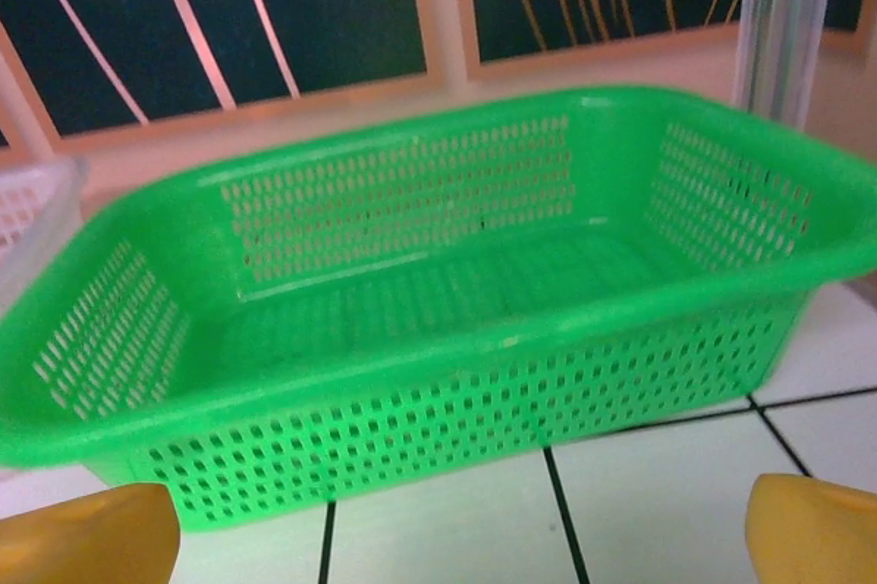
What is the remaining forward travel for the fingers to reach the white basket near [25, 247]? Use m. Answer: approximately 0.206 metres
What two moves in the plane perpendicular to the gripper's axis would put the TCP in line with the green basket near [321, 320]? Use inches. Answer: left by 3.2 inches and down by 4.3 inches
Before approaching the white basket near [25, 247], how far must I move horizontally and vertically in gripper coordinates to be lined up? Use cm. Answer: left by 21.8 centimetres and down by 3.6 centimetres
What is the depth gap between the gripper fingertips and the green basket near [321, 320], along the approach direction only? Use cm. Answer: approximately 26.1 centimetres
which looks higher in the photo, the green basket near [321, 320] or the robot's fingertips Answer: the green basket near [321, 320]
